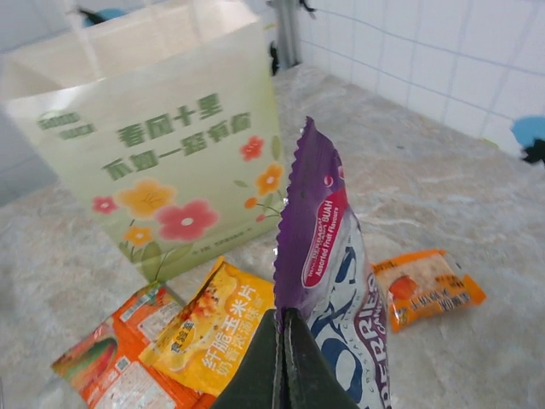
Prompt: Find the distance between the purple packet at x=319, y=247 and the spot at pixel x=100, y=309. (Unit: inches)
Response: 15.7 inches.

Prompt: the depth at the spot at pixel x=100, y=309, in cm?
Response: 41.1 centimeters.

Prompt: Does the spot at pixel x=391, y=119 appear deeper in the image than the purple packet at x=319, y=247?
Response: Yep.

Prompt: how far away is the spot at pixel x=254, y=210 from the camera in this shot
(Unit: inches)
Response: 15.6 inches.

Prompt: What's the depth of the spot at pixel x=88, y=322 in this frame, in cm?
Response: 40.2 centimeters.

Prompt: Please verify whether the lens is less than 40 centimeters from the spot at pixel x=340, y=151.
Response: Nope.

